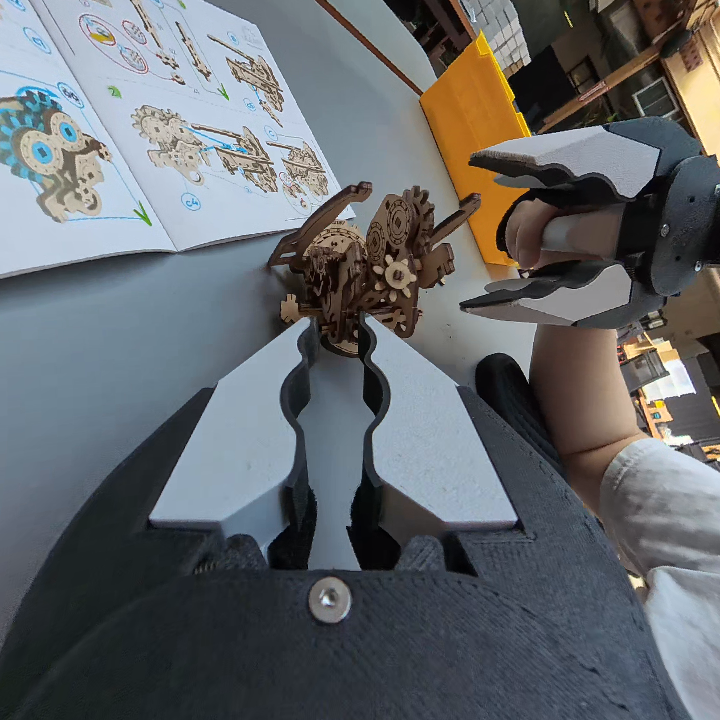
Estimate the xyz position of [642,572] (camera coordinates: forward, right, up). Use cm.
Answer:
(34.2, 25.1, -18.9)

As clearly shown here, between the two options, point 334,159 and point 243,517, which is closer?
point 243,517

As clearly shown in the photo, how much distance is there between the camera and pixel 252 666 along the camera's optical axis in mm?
45

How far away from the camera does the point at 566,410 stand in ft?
1.249

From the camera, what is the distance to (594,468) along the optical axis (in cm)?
38.5

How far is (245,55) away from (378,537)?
11.19 inches

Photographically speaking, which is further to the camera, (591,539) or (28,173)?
(28,173)

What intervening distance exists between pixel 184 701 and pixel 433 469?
51 millimetres

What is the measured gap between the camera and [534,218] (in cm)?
23.9

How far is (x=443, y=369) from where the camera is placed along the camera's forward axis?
0.982 feet

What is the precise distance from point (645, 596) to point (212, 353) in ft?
1.179

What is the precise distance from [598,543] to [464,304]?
0.133 metres

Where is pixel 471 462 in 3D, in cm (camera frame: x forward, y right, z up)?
(7.6, 2.3, -2.1)

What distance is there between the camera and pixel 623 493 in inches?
13.91

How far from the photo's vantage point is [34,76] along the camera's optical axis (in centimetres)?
10.7

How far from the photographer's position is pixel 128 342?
0.113 metres

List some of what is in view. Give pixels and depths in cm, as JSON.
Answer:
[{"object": "grey table", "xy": [75, 386], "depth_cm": 9.8}]
